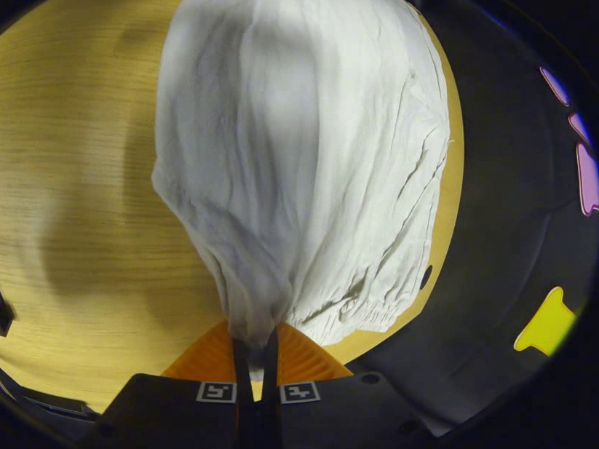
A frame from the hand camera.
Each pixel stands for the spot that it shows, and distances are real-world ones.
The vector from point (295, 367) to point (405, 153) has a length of 21.4 cm.
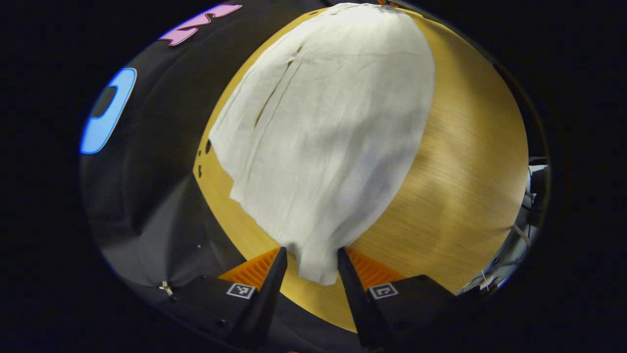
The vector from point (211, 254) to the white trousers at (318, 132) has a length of 62.8 cm.
